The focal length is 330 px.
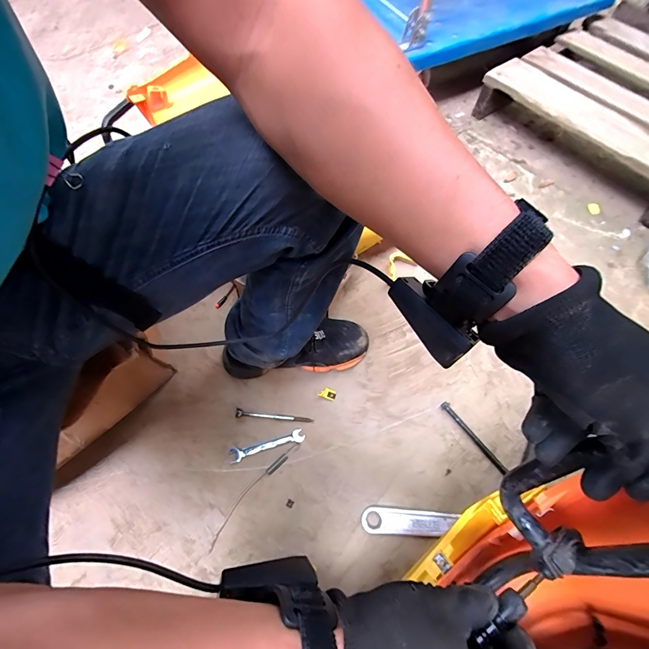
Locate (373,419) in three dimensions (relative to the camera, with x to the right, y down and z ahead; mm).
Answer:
(91, 175, 619)

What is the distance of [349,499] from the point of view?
557mm

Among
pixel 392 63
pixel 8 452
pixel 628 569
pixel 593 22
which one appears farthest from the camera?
pixel 593 22

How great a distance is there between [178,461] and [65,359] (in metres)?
0.317

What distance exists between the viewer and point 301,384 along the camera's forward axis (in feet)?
2.092

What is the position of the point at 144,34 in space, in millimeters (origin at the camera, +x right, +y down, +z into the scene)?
(-616, -993, 1146)

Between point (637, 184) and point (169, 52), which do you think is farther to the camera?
point (169, 52)

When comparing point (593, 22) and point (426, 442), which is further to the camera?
point (593, 22)

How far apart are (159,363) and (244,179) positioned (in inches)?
16.44

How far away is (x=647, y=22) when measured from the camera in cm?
109.6

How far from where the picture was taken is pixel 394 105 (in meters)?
0.172

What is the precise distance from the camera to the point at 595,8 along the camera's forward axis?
1.011 meters

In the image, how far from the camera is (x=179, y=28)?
0.188 metres

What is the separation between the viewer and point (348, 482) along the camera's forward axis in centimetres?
56.9

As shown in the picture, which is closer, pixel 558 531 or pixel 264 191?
pixel 264 191

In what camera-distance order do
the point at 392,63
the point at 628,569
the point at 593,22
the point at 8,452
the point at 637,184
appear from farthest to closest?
the point at 593,22 → the point at 637,184 → the point at 8,452 → the point at 628,569 → the point at 392,63

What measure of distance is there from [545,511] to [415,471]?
274 mm

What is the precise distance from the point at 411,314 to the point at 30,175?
0.269 meters

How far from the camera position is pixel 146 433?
0.594 m

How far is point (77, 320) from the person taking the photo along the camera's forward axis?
317mm

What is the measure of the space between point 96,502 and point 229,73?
633 mm

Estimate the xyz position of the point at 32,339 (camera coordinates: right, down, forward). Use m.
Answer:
(-0.258, 0.013, 0.295)

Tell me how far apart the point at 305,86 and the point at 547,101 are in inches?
41.84
